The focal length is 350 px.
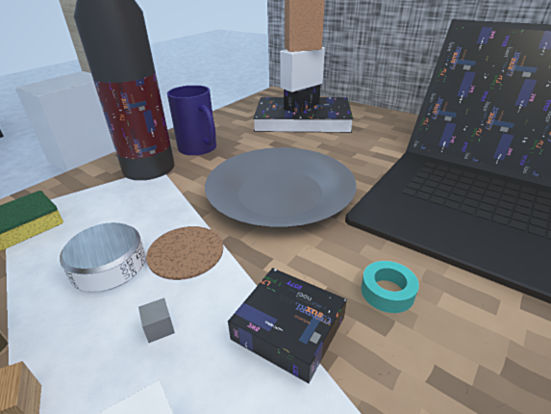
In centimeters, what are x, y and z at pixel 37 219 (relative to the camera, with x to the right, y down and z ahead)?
(-30.9, 1.6, 44.5)

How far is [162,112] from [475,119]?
0.485m

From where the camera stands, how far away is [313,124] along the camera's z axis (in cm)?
70.1

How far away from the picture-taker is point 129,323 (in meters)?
0.338

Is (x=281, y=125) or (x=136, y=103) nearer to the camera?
(x=136, y=103)

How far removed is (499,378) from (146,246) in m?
0.383

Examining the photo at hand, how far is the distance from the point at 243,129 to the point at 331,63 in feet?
0.950

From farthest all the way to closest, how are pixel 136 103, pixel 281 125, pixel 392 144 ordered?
1. pixel 281 125
2. pixel 392 144
3. pixel 136 103

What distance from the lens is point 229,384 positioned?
288mm

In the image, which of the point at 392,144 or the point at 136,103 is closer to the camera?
the point at 136,103

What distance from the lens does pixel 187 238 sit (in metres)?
0.437

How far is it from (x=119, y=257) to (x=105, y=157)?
34.1 cm

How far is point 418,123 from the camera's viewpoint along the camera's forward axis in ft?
1.948

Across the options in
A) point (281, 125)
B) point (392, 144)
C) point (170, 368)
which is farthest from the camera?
point (281, 125)

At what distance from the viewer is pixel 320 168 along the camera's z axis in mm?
560

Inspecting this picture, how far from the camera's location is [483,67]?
542 mm

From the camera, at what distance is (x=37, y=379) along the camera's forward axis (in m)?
0.283

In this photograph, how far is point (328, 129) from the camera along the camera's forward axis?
0.704m

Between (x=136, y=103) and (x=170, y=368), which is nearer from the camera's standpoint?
(x=170, y=368)

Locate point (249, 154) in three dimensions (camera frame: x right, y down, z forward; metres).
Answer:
(-0.044, -0.088, 0.586)

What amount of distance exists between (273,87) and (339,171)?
0.518 metres

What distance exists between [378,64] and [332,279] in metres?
0.576

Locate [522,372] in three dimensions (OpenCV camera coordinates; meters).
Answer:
(0.206, 0.138, 0.296)
